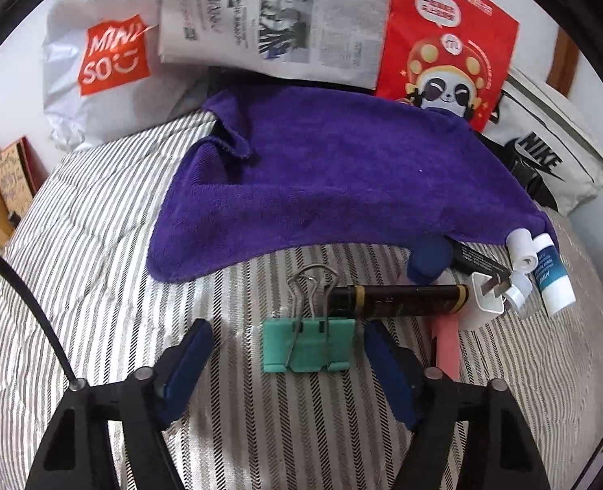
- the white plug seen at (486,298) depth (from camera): 11.3 cm.
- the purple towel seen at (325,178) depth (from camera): 19.2 cm.
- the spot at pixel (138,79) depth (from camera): 17.3 cm.
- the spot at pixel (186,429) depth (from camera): 8.2 cm.
